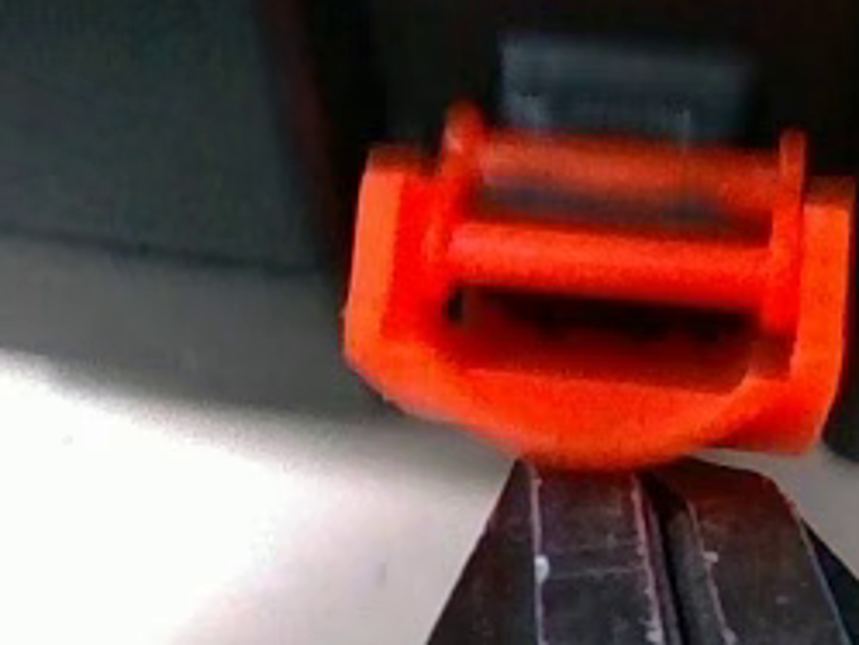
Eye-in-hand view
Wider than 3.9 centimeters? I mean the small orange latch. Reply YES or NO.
NO

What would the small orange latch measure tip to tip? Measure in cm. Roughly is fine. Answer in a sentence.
Tip to tip, the small orange latch measures about 3 centimeters.

